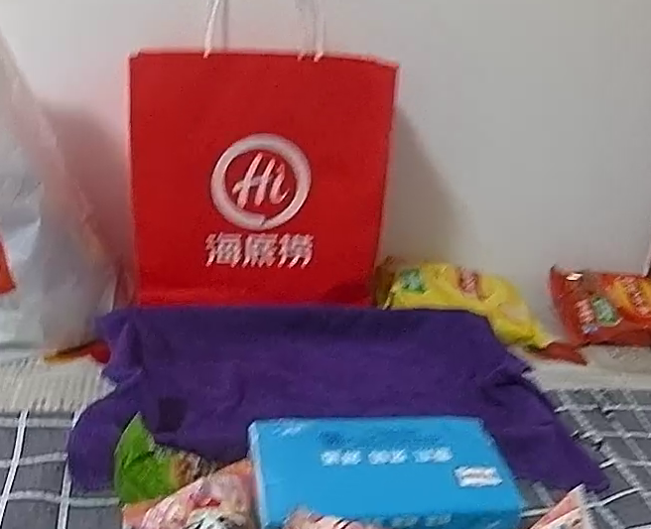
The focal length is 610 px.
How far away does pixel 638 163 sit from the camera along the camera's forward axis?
29.90 inches

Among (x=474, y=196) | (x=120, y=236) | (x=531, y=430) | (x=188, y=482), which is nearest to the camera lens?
(x=188, y=482)

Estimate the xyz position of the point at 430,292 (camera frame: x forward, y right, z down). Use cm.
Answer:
(65.9, 11.3, 2.7)

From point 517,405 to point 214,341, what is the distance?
0.283m

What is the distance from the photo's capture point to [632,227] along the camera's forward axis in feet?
2.632

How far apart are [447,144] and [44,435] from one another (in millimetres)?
524

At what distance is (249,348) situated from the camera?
57.2 cm

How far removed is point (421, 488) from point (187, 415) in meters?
0.211

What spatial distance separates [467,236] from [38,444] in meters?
0.548

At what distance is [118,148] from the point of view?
612mm

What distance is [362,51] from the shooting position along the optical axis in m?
0.628

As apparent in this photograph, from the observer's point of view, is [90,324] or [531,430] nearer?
[531,430]

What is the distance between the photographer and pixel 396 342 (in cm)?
60.8

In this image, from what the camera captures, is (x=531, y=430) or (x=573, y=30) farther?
(x=573, y=30)

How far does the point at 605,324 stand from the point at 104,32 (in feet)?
2.125

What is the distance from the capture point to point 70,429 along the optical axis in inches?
16.69

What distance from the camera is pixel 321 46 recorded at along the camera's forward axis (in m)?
0.615

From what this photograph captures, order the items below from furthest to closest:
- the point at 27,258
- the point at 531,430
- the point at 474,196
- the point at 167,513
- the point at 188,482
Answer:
the point at 474,196, the point at 27,258, the point at 531,430, the point at 188,482, the point at 167,513

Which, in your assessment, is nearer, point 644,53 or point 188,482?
point 188,482

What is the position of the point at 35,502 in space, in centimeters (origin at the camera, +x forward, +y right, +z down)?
(34.9, -19.3, 15.0)

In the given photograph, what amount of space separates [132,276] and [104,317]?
96mm

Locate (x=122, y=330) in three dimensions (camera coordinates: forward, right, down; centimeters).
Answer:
(53.7, -18.5, 5.5)

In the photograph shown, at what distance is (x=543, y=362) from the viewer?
25.14 inches
